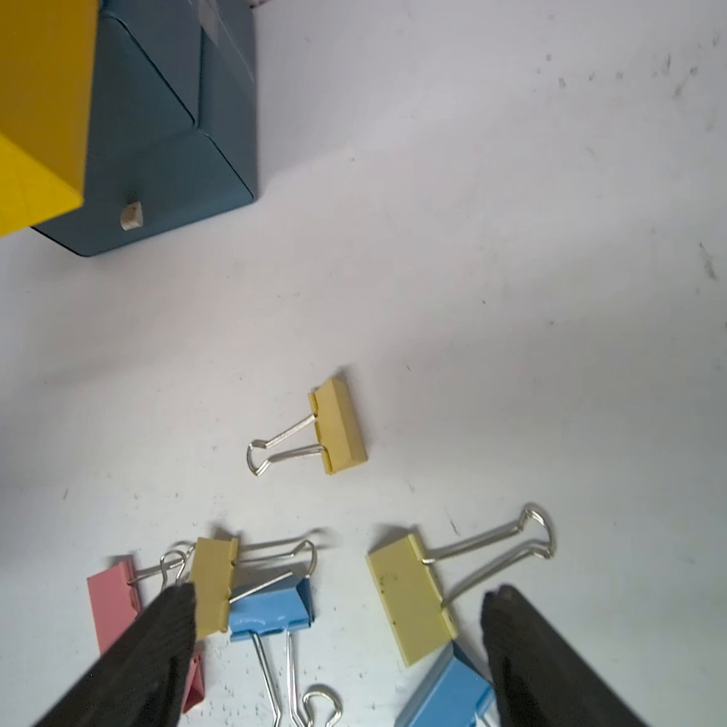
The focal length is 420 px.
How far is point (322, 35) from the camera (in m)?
0.379
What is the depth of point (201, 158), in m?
0.298
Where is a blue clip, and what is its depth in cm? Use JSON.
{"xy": [273, 610], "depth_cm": 24.1}
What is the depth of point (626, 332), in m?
0.232
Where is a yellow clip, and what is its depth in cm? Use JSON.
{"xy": [339, 447], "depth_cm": 25.6}
